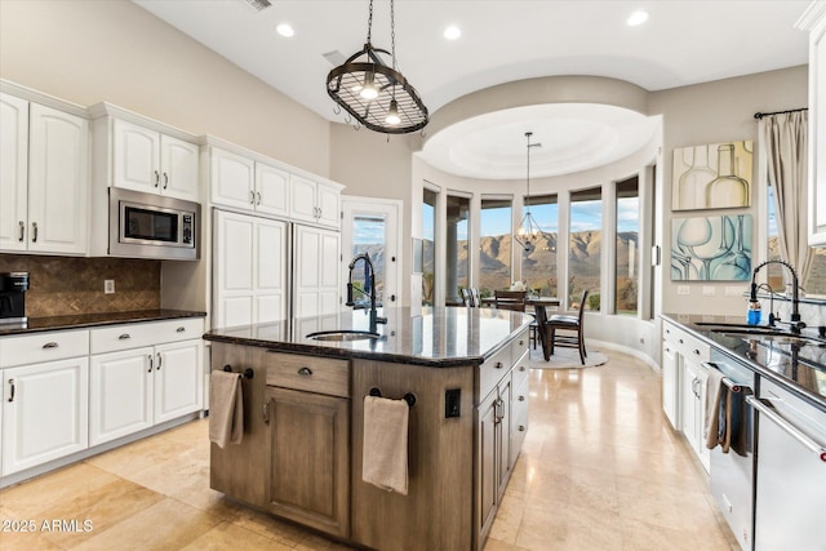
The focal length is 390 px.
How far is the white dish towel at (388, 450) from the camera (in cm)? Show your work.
Opposite edges: (387, 397), (385, 490)
True span ≈ 35.7 cm
Span in pixels = √((387 - 385)² + (490 - 397)²) = 93 px
Distance = focal length · true span / span in pixels = 390 · 35.7 / 93 = 149.7 cm
